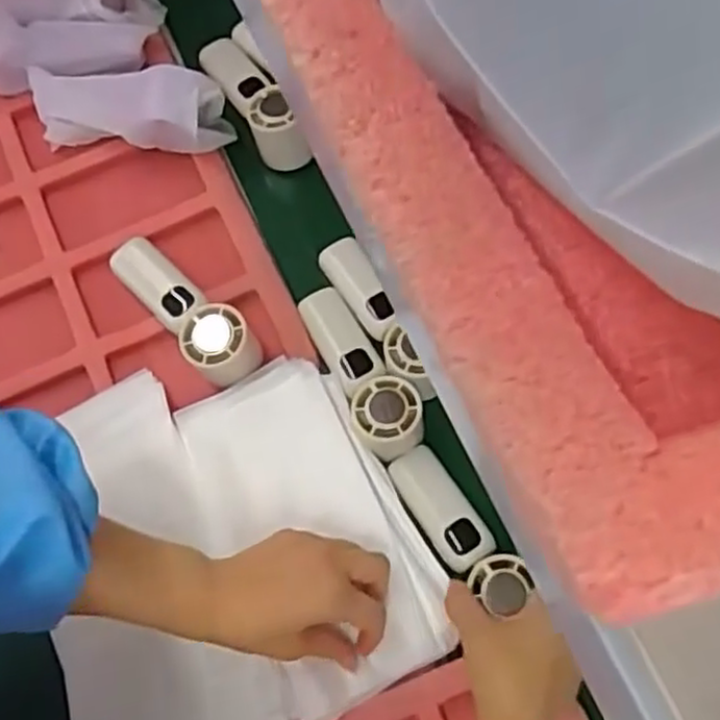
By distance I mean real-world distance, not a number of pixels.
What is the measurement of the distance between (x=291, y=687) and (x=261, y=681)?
0.021 meters

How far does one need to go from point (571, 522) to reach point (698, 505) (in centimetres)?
1.8

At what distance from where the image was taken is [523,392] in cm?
11.1

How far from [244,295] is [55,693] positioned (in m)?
0.327

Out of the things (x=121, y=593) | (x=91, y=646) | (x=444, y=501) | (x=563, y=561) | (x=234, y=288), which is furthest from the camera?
(x=234, y=288)

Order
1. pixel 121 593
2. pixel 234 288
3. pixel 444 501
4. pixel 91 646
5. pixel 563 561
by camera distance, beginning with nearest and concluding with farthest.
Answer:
pixel 563 561 < pixel 121 593 < pixel 91 646 < pixel 444 501 < pixel 234 288

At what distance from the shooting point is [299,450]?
57.0 cm

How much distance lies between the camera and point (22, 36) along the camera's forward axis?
2.169 ft

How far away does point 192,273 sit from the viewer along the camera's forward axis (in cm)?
64.5

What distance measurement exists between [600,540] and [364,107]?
80 millimetres

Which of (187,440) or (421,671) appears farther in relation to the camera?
(187,440)

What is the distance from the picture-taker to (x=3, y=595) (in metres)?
0.365

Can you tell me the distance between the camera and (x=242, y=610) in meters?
0.454

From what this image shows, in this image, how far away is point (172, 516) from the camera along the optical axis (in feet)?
1.829

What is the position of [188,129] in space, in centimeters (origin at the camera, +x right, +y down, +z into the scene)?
(-14.8, -19.9, 63.5)

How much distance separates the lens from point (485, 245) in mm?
118

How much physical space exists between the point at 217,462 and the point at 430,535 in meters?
0.173

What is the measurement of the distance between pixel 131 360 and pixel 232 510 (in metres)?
0.161

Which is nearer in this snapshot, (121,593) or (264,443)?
(121,593)

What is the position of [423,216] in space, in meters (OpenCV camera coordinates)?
(0.010, -0.024, 0.120)

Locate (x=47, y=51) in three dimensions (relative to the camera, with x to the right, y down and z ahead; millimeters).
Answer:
(-282, -279, 664)

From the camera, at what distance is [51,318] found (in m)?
0.663

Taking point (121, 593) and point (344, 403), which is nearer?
point (121, 593)
